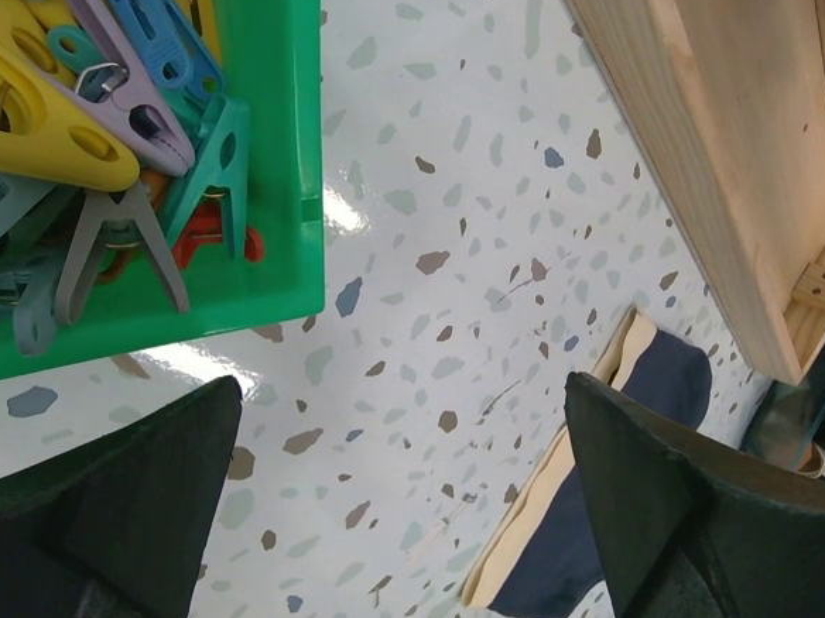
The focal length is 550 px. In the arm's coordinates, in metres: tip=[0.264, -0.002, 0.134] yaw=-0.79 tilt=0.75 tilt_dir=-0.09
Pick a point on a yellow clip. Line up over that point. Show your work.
Yellow clip: pixel (52, 143)
Spot straight below the gripper: (246, 256)
Gap right in the image ~ -0.065 m
Gap up in the image ~ 0.061 m
Image right, in the arm's axes = (cos(yaw), sin(yaw)) = (cos(-0.79), sin(-0.79)) = (0.704, -0.710)
Image up, in the arm's axes = (-sin(yaw), cos(yaw)) = (0.710, 0.704)
Move = gap right * image right + gap up * image up = -0.065 * (0.704, -0.710) + 0.061 * (0.710, 0.704) = (-0.002, 0.089) m
Goal = tip + move = (0.264, -0.002) + (-0.002, 0.089) = (0.262, 0.087) m
Distance to move = sqrt((-0.002)**2 + 0.089**2) = 0.089 m
Lined up to begin with (within 0.02 m)? 0.089 >= 0.02, so no
